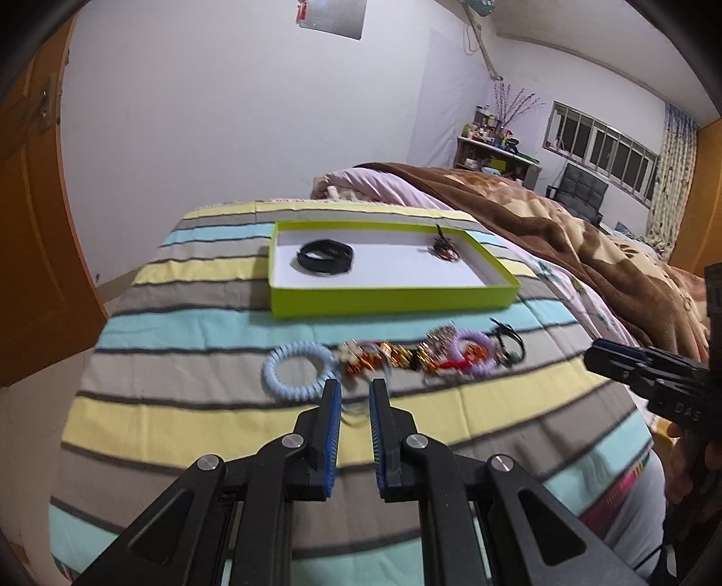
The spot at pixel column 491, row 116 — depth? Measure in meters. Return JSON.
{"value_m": 1.947}
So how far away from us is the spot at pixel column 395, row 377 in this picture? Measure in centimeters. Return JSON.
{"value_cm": 21.6}
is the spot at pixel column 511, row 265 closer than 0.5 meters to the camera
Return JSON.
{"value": true}
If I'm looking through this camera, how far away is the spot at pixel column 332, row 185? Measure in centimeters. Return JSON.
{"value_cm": 76.6}
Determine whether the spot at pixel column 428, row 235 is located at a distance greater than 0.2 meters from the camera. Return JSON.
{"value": true}
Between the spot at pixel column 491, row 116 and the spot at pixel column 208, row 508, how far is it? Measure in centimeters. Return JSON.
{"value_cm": 305.2}
